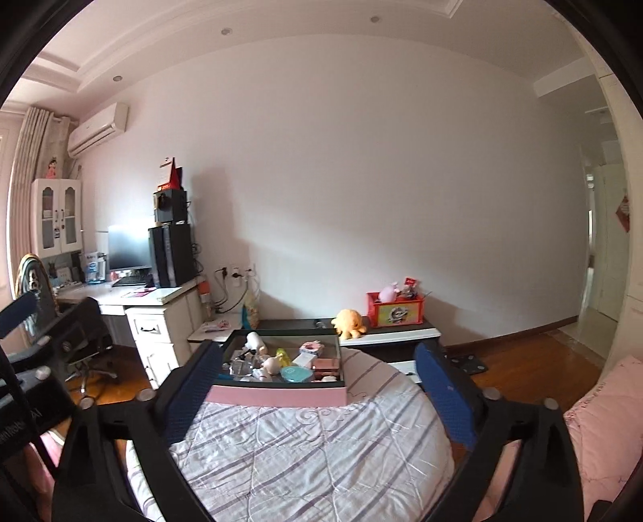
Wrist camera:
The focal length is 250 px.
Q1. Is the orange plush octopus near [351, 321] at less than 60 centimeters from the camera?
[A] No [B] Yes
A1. [A] No

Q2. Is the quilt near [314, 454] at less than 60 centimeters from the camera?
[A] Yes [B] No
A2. [A] Yes

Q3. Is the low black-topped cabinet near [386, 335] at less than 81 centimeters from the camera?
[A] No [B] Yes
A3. [A] No

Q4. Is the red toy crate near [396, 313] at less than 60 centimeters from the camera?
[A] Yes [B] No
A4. [B] No

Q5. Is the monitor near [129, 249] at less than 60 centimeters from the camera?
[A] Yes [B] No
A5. [B] No

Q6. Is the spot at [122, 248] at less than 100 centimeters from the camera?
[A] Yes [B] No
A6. [B] No

